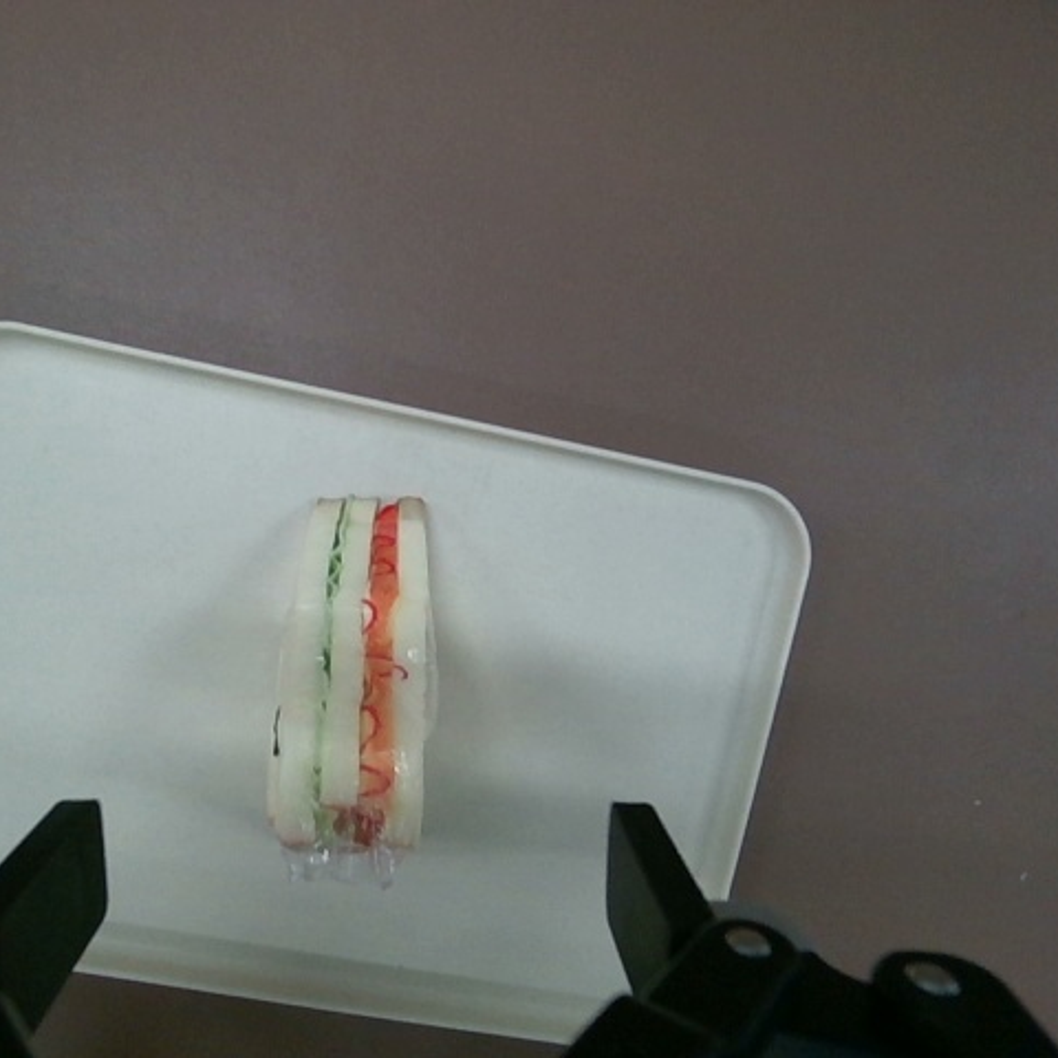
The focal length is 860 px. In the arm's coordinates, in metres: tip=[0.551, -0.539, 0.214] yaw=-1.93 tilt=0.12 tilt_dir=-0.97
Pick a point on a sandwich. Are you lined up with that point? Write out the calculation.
Sandwich: at (358, 673)
Where the gripper would land: (362, 663)
Offset right in the picture ≈ -0.002 m
Offset up in the picture ≈ -0.004 m
Picture right, in the arm's axes = (cos(yaw), sin(yaw)) = (cos(-1.93), sin(-1.93)) = (-0.352, -0.936)
Picture up, in the arm's axes = (-sin(yaw), cos(yaw)) = (0.936, -0.352)
Move = offset right · picture right + offset up · picture up = -0.002 · (-0.352, -0.936) + (-0.004) · (0.936, -0.352) = (-0.003, 0.003) m
Target = tip + move = (0.551, -0.539) + (-0.003, 0.003) = (0.548, -0.536) m
Distance to move = √((-0.003)² + 0.003²) = 0.004 m
Lined up (within 0.02 m)? 0.004 < 0.02, so yes
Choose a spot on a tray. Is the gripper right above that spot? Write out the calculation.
Tray: at (596, 552)
Where the gripper would land: (362, 663)
Offset right in the picture ≈ 0.103 m
Offset up in the picture ≈ 0.032 m
Picture right, in the arm's axes = (cos(yaw), sin(yaw)) = (cos(-1.93), sin(-1.93)) = (-0.352, -0.936)
Picture up, in the arm's axes = (-sin(yaw), cos(yaw)) = (0.936, -0.352)
Move = offset right · picture right + offset up · picture up = 0.103 · (-0.352, -0.936) + 0.032 · (0.936, -0.352) = (-0.006, -0.108) m
Target = tip + move = (0.551, -0.539) + (-0.006, -0.108) = (0.545, -0.647) m
Distance to move = √((-0.006)² + (-0.108)²) = 0.108 m
Lined up (within 0.02 m)? 0.108 ≥ 0.02, so no
